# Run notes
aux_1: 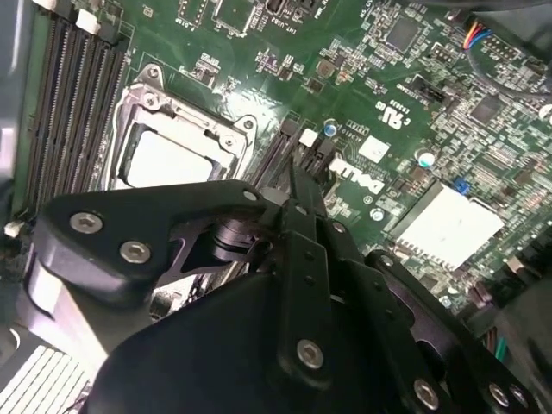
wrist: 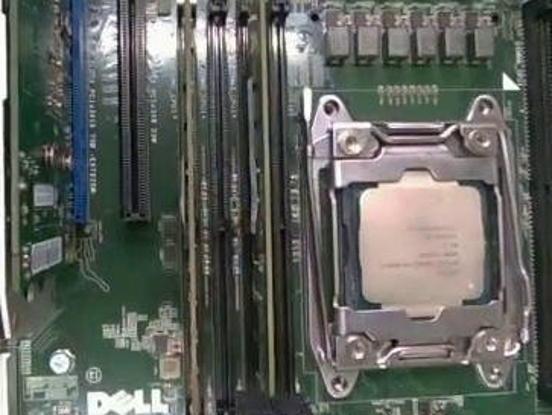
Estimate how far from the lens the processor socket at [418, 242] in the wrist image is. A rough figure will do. about 208 millimeters
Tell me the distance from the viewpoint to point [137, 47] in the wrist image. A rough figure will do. about 198 millimeters
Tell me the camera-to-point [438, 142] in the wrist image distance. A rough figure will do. about 211 millimeters
